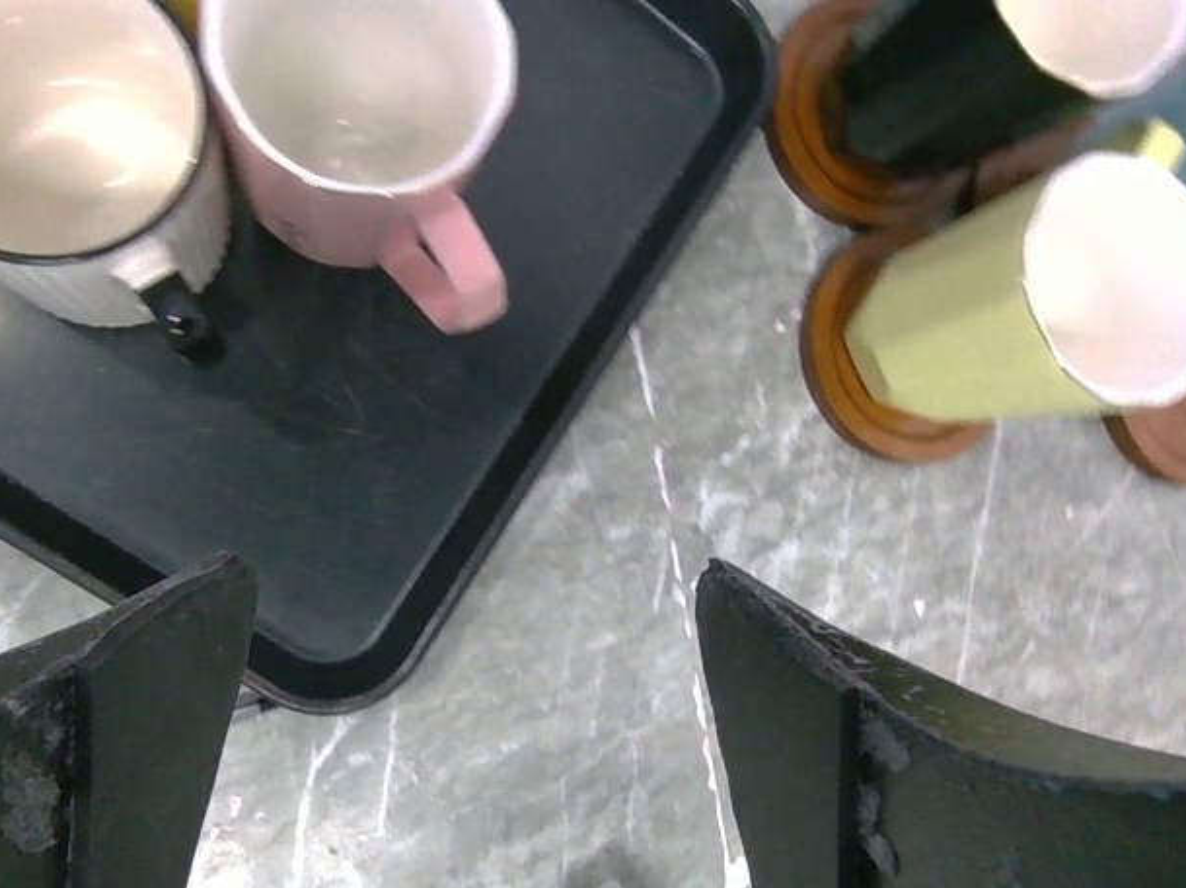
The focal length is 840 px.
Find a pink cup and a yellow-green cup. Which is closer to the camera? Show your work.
Pink cup: at (361, 86), depth ≈ 26.3 cm
Yellow-green cup: at (1077, 320), depth ≈ 29.6 cm
Comparison: 26.3 < 29.6
Closer: pink cup
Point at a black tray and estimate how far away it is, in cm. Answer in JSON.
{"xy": [333, 456], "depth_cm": 32.8}
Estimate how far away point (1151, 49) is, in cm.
27.9
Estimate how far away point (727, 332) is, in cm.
37.2
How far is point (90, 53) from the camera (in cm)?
25.7
